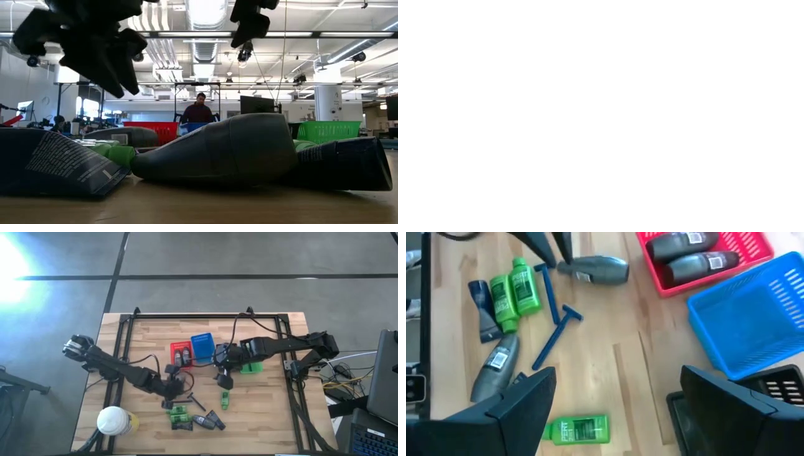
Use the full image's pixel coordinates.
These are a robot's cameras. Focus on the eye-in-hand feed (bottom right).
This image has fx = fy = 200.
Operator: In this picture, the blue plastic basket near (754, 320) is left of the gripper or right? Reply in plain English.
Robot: Compared with the jaws, the blue plastic basket near (754, 320) is off to the right.
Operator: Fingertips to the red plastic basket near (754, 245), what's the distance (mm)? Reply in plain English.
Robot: The separation between the fingertips and the red plastic basket near (754, 245) measures 315 millimetres.
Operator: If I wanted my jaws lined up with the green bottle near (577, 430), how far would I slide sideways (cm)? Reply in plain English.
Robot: Measured left/right from the fingertips, the green bottle near (577, 430) sits 4.7 centimetres left.
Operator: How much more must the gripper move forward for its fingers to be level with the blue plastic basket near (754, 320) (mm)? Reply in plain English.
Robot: The blue plastic basket near (754, 320) lies ahead of the gripper tips, along the gripper axis, by 194 millimetres.
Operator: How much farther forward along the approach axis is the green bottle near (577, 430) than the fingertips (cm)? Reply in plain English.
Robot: In the pointing direction, the distance still to close between the jaws and the green bottle near (577, 430) is 11.9 centimetres.
